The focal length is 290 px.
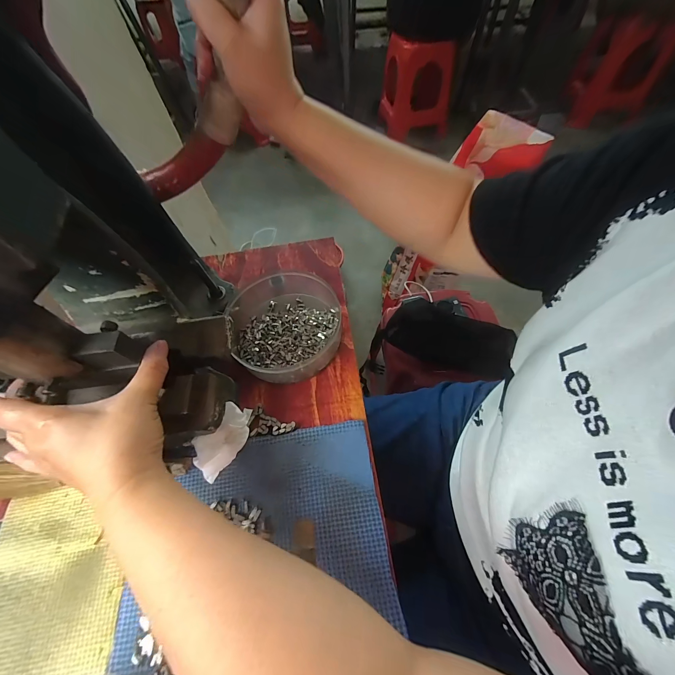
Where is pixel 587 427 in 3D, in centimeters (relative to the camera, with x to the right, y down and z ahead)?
(17.3, 6.2, 20.2)

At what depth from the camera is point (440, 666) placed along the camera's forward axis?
0.531 feet

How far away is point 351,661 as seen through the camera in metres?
0.148

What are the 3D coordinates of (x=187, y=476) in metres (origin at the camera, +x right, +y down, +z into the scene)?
(-0.152, 0.141, 0.297)

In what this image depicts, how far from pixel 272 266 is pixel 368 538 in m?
0.364

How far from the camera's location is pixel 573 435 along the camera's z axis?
20.7 cm

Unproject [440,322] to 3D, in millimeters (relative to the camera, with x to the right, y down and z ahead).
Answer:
(218, -31, 623)

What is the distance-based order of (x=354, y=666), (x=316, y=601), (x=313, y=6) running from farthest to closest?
(x=313, y=6)
(x=316, y=601)
(x=354, y=666)

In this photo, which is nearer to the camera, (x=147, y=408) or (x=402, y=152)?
(x=147, y=408)

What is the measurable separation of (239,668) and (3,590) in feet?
0.940

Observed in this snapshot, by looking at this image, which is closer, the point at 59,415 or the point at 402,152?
the point at 59,415

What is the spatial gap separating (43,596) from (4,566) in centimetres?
5.3

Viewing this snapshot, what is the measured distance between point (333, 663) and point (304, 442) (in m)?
0.169

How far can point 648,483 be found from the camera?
6.54 inches

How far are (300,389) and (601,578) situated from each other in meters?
0.271

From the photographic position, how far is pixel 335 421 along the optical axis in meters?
0.320

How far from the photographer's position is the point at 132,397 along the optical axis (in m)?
0.224

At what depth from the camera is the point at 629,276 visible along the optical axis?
0.196 m

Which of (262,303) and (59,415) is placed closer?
(59,415)

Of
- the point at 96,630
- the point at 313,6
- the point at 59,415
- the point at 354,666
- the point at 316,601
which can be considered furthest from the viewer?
the point at 313,6

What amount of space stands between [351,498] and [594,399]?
209 millimetres

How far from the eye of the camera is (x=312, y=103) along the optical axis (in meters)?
0.272

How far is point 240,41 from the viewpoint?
9.00 inches
